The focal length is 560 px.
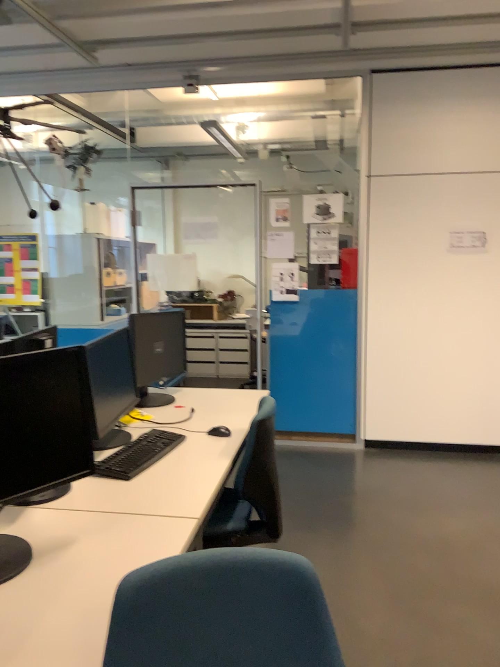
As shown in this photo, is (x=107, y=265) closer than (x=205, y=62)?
No

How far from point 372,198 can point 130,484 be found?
9.92 ft

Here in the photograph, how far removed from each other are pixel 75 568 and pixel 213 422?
4.02 feet

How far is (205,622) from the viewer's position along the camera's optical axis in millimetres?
972

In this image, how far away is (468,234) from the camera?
4.07m

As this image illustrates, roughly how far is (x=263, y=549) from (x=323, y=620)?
159 mm

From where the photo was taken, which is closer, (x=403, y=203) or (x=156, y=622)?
(x=156, y=622)

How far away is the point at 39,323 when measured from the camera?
15.5 feet

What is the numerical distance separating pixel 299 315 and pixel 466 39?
2.15 metres

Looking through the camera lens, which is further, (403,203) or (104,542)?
(403,203)

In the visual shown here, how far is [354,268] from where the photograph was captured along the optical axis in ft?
14.3

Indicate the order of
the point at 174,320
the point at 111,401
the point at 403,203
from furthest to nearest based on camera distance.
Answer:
the point at 403,203 → the point at 174,320 → the point at 111,401

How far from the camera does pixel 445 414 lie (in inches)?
168

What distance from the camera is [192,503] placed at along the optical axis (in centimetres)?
174

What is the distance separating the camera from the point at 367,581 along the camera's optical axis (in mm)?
2547

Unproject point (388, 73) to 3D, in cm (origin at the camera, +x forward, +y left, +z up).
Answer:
(399, -98, 186)

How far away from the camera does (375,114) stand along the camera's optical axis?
406 centimetres

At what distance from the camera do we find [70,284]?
466cm

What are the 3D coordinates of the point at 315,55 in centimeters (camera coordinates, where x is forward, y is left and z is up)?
(363, -42, 181)

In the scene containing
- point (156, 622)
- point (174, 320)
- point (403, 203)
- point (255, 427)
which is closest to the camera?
point (156, 622)

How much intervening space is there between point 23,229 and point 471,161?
361cm

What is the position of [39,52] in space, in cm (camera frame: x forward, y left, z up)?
(374, 143, 188)

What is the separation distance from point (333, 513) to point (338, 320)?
5.25 ft
